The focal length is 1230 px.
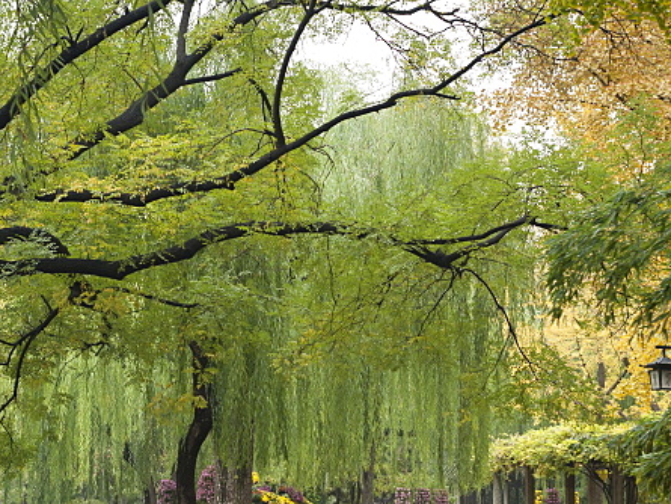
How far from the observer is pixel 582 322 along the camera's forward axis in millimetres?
10810

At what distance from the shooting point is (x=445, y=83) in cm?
997

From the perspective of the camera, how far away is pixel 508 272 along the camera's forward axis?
1312 cm

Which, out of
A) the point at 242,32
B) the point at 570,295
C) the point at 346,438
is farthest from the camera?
the point at 346,438

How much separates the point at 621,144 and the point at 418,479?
24968 millimetres

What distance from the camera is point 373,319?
12.4m

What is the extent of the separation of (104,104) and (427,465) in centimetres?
1202

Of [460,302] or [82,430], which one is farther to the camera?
[82,430]

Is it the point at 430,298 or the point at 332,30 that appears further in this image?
the point at 430,298

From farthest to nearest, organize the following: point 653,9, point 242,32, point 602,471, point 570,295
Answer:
point 602,471
point 242,32
point 570,295
point 653,9

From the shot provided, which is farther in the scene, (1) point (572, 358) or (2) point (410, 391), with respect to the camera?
(1) point (572, 358)

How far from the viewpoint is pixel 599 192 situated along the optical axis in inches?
428

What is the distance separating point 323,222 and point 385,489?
1094 inches

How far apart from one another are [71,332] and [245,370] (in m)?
3.47

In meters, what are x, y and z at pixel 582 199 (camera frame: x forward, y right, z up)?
(11.15, 2.19, 0.45)

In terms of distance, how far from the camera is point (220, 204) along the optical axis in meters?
11.1

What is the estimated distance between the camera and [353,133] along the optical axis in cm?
1883

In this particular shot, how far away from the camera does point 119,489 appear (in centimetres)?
2260

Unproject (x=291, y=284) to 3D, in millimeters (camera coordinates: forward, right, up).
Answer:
(15342, -549, -406)

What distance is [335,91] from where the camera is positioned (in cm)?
2020

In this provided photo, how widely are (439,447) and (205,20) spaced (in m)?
9.71

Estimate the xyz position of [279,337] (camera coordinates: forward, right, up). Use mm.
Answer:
(15599, -711, -1083)

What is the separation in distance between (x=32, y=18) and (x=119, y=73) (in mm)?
6551
